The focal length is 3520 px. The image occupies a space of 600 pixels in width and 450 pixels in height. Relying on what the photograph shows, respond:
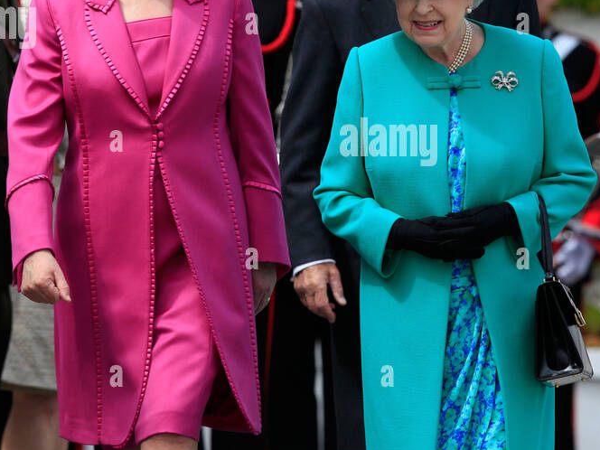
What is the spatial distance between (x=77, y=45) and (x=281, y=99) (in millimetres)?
3565

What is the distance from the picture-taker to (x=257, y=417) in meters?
8.25

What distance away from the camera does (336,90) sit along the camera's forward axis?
940 cm

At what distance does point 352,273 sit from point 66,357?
51.6 inches

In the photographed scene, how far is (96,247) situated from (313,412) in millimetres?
3430

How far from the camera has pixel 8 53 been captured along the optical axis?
11091 millimetres

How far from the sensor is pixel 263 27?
11812mm

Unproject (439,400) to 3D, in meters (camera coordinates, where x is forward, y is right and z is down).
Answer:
(8.05, 0.32, 0.40)

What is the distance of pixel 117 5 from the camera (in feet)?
26.6

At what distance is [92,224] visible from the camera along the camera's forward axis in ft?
26.4

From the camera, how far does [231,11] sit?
27.4 feet

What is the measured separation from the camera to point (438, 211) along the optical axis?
818 centimetres

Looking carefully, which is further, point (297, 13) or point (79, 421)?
point (297, 13)

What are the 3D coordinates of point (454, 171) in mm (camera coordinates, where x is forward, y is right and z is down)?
(8243, 361, -126)

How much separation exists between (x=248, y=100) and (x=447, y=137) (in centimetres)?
51

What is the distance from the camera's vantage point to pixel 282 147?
930cm

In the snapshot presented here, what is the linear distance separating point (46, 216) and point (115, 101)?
0.33 meters

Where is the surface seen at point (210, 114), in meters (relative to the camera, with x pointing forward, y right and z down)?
(8.18, -0.21, -0.26)

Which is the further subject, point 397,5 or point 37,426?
point 37,426

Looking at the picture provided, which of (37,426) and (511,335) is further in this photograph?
(37,426)

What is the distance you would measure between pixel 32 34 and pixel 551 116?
1247mm
